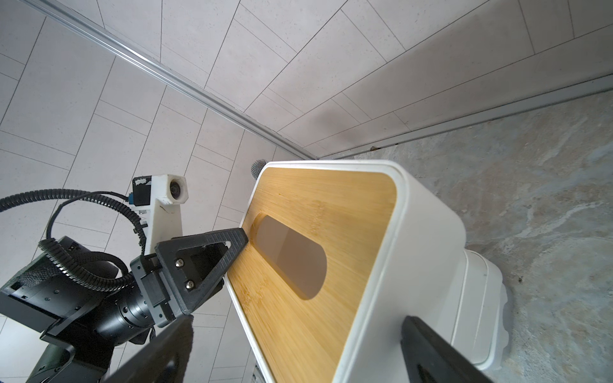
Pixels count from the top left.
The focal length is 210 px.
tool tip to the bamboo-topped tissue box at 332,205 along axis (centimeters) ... 4.9
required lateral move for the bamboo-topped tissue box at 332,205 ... right
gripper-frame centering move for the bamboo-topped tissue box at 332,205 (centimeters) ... 2.0 to the right and 3.1 up
